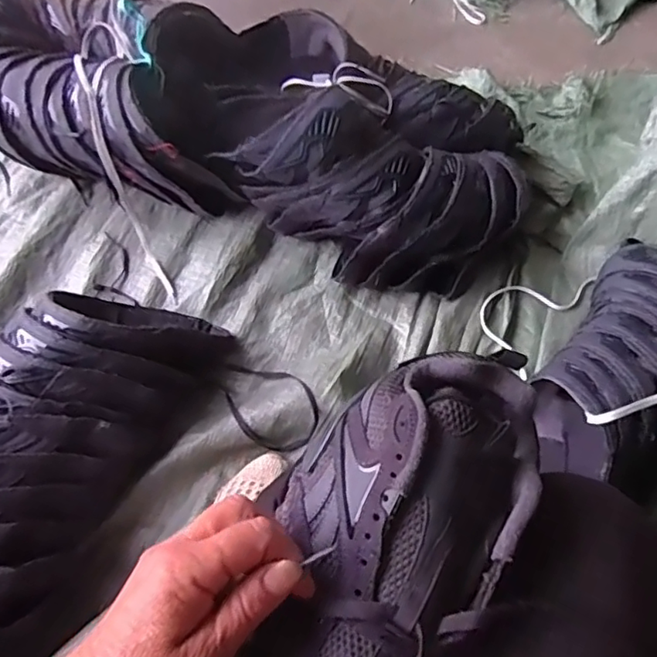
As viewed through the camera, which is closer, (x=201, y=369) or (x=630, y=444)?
(x=630, y=444)

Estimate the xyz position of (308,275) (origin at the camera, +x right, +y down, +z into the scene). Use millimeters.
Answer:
(-27, -80, 887)

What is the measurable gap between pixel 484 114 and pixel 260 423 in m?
0.558

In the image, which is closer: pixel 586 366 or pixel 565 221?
pixel 586 366

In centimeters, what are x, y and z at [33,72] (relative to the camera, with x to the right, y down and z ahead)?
(-39.2, -34.3, 81.3)

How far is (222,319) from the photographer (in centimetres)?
86.3

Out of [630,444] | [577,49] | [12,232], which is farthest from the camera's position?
[577,49]

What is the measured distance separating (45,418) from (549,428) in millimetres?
613

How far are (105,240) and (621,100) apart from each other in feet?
3.108

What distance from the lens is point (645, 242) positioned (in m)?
0.819

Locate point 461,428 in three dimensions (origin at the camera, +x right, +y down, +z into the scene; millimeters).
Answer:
(72, 54, 307)

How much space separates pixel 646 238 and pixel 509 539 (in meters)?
0.684

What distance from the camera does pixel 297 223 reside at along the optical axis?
0.845 meters

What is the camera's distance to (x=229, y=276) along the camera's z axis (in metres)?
0.879

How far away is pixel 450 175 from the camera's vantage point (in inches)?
30.28

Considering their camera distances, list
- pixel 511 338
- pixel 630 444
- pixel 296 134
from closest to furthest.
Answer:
pixel 630 444
pixel 296 134
pixel 511 338

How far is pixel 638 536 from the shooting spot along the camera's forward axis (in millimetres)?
317

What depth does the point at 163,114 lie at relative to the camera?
87.0cm

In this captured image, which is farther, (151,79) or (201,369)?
(151,79)

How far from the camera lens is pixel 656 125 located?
807mm

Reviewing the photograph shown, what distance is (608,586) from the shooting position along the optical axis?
0.309 meters

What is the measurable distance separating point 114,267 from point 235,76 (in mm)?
348

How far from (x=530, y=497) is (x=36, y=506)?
0.558 meters
